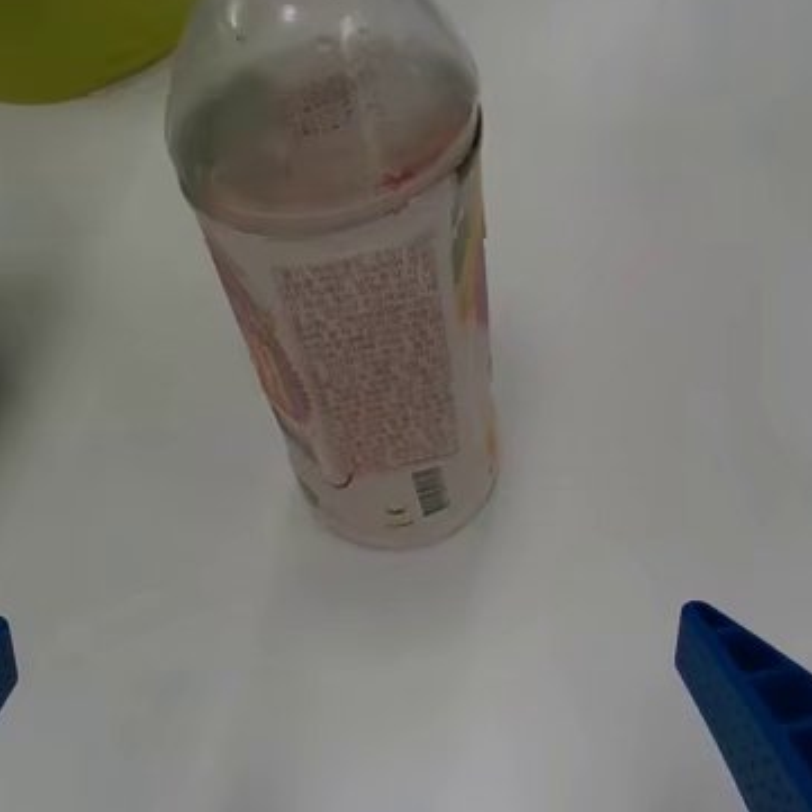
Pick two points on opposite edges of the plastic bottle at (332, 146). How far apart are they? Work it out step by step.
True size ~ 6.5 cm
Opposite edges: (170, 154), (480, 140)
Size in the image = sqrt((480 - 170)**2 + (154 - 140)**2) = 310 px
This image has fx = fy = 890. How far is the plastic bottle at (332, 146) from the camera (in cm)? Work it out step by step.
Distance from the camera = focal length * true size / size in the image = 890 * 6.5 / 310 = 18.7 cm
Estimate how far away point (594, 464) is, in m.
0.295
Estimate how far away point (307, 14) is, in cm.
15.7
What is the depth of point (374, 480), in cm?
25.7
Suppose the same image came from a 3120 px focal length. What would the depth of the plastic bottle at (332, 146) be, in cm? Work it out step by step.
Distance from the camera = focal length * true size / size in the image = 3120 * 6.5 / 310 = 65.4 cm
